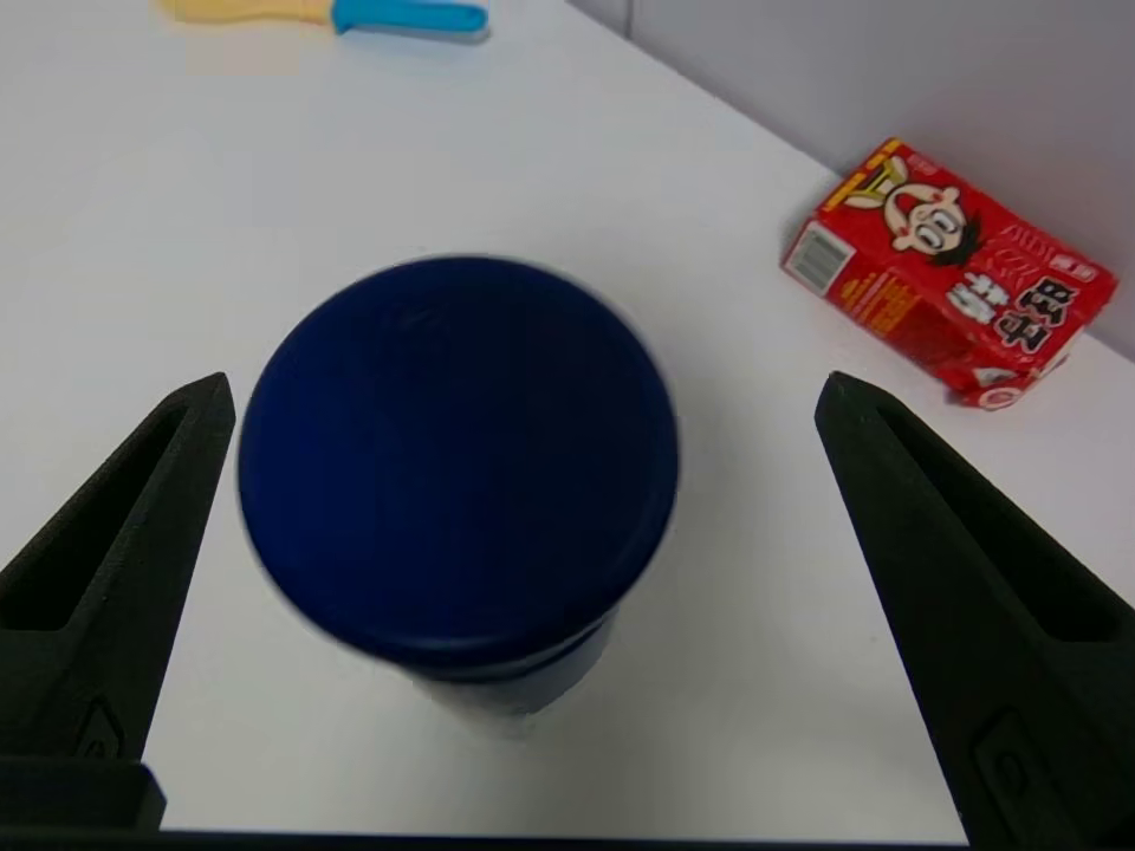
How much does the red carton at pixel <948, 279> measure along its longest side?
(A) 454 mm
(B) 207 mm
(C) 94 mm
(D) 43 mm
(C) 94 mm
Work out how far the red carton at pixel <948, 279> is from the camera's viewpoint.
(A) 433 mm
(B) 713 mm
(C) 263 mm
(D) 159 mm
(C) 263 mm
